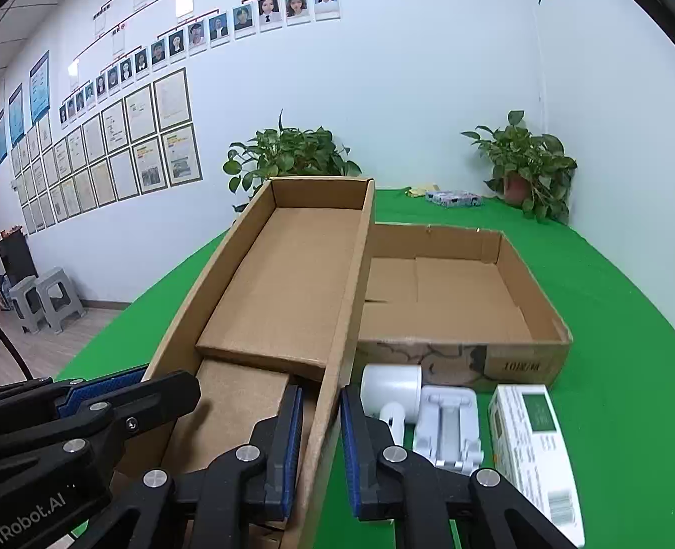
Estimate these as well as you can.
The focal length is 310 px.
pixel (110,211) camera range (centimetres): 181
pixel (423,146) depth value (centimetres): 127
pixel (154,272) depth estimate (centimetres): 194
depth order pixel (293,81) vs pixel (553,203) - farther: pixel (293,81)
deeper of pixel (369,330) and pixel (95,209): pixel (95,209)
